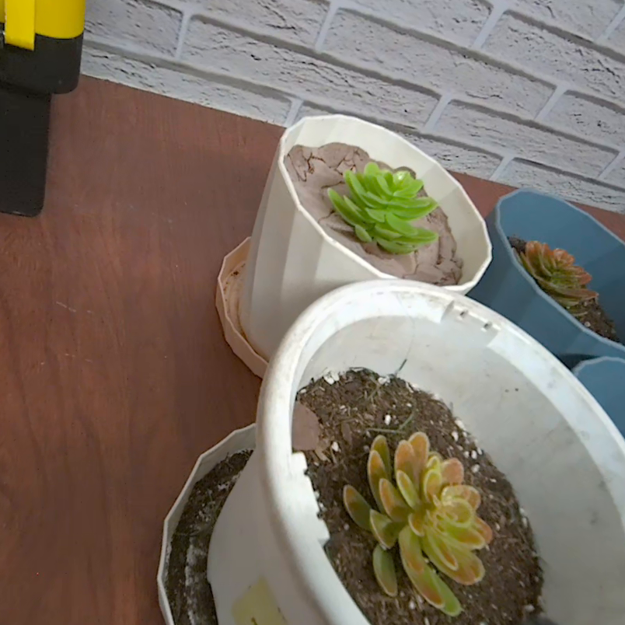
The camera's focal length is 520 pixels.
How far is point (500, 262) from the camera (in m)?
0.324
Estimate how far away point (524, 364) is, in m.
0.241
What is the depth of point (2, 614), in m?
0.230
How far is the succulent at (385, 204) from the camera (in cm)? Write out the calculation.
Actual span ≈ 5.2 cm
Endpoints: (361, 173), (419, 247)
Span in the image = √((419 − 361)² + (247 − 173)²) = 94 px
Distance = focal length × actual span / span in the image = 520 × 5.2 / 94 = 28.8 cm
